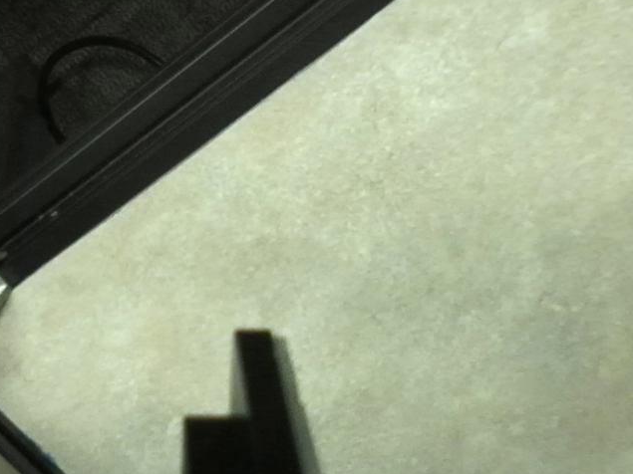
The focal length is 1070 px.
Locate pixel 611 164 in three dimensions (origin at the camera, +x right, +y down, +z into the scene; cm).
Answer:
(8.2, -2.0, 32.1)

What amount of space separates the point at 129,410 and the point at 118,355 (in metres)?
0.020

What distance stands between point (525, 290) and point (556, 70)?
0.066 meters

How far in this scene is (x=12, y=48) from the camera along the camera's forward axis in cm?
113.8

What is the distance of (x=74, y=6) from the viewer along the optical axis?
3.715 feet

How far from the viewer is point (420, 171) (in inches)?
12.22

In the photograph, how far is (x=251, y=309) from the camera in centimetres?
31.6

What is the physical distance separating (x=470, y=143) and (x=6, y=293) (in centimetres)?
13.7

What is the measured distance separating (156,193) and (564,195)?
0.385ft

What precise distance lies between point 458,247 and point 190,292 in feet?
0.259

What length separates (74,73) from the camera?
3.789 feet

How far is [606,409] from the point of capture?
0.355m

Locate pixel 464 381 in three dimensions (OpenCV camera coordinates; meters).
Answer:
(0.045, 0.046, 0.340)

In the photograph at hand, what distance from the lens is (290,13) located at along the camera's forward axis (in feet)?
0.951

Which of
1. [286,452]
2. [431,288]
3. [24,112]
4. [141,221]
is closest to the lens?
[286,452]

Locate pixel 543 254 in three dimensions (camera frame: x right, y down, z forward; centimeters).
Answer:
(6.5, 0.6, 32.8)

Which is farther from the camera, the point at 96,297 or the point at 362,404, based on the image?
the point at 362,404

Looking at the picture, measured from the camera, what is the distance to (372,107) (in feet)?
0.985

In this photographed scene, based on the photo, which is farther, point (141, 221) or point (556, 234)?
point (556, 234)

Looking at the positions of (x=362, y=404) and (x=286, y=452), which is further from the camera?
(x=362, y=404)

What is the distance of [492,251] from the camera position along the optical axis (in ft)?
1.064

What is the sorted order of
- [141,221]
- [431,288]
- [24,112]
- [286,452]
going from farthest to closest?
[24,112], [431,288], [141,221], [286,452]

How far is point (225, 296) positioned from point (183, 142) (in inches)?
1.89
